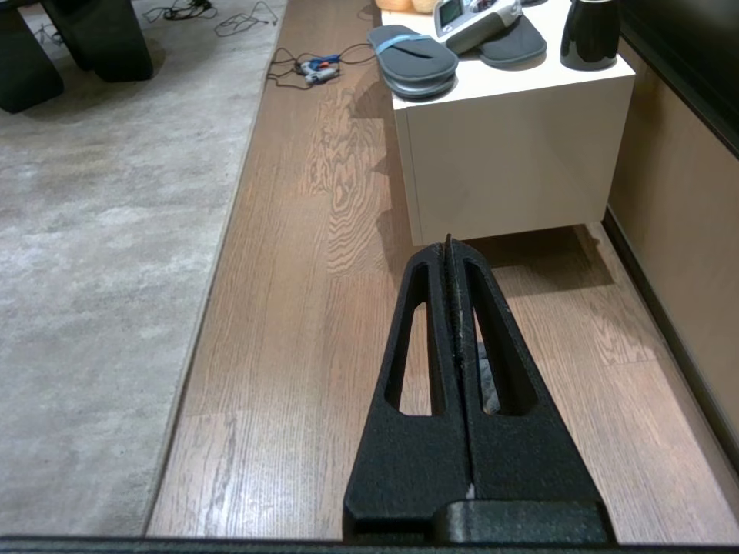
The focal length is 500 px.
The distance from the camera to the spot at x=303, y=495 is 78 centimeters.
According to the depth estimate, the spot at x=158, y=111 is 179 centimeters from the camera.
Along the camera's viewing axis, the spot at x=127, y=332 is 108 centimeters out.
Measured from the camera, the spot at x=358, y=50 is 194 centimeters away.
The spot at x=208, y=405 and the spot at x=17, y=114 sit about 170 centimeters from each other.
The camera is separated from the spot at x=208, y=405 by 93 centimeters.
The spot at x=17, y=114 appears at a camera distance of 195 centimeters.
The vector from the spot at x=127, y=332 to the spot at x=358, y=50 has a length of 141 centimeters.
